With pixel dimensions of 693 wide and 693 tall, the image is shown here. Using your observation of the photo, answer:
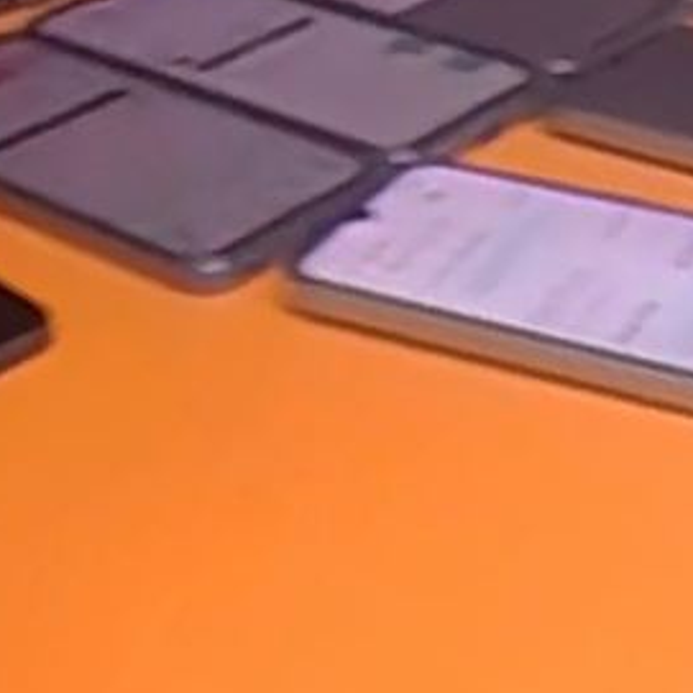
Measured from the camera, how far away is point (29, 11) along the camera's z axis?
62.2 centimetres

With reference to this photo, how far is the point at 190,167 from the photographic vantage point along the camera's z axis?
0.51 meters

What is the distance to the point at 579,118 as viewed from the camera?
0.54 meters

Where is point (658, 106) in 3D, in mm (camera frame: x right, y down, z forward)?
(93, -72, 548)

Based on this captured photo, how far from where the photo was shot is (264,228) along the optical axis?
48.6 centimetres

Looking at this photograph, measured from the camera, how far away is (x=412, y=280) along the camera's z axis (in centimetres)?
45.5

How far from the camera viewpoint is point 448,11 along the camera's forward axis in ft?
2.00

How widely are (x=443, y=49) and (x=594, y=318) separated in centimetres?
17.7

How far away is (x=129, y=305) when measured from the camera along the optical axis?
1.478ft

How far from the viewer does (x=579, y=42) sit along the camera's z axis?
59.1 cm

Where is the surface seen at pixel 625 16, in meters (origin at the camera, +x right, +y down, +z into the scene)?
(0.092, -0.109, 0.607)

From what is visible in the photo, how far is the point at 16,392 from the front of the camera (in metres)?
0.43

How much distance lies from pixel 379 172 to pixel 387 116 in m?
0.04

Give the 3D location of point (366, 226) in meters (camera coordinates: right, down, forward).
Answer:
(0.005, -0.031, 0.475)

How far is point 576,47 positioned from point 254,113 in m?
0.11

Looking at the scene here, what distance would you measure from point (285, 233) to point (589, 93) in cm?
12.9
